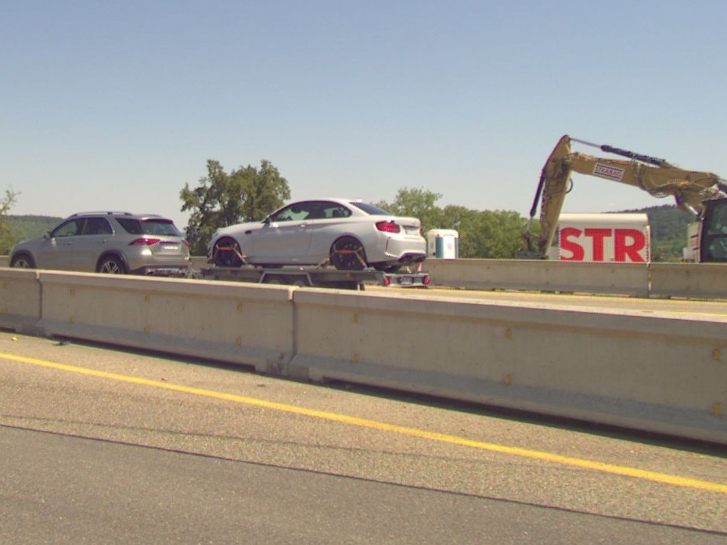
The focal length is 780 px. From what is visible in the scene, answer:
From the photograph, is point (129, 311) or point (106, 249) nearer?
point (129, 311)

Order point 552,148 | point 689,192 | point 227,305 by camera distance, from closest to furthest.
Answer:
point 227,305, point 689,192, point 552,148

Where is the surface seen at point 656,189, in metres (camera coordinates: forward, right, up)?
(24.50, 8.36, 2.41)

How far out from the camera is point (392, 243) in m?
13.7

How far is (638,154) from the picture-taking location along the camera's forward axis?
24934 mm

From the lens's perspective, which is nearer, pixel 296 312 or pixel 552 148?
pixel 296 312

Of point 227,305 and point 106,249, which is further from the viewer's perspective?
point 106,249

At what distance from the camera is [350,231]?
46.0 feet

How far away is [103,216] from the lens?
17.0 meters

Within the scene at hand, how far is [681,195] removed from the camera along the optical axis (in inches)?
949

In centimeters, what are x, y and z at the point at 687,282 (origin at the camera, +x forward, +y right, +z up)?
(1894, 701, -16)

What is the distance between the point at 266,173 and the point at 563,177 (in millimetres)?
48928

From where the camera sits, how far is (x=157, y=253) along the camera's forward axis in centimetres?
1602

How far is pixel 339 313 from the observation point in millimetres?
6899

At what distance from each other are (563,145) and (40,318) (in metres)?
20.3

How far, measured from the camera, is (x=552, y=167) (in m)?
26.2

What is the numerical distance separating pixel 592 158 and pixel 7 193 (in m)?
61.8

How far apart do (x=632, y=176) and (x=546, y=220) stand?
2.81 meters

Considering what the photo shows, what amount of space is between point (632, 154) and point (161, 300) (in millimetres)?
19971

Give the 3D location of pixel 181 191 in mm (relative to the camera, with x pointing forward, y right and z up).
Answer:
(70379, -16740, 7243)

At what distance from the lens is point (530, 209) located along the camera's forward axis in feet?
87.2

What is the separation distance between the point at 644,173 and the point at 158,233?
50.1 ft

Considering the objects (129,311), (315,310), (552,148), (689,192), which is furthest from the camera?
(552,148)
